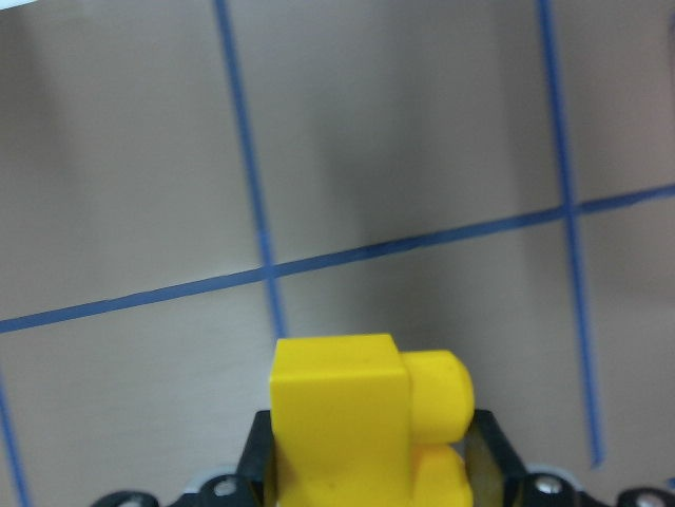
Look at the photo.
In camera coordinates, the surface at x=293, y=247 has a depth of 401 millimetres.
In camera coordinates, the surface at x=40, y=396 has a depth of 396 millimetres.
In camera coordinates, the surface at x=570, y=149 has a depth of 403 millimetres.
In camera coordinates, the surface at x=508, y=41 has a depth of 398 millimetres.
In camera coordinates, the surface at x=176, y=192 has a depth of 394 millimetres.
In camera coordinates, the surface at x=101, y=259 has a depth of 394 millimetres.
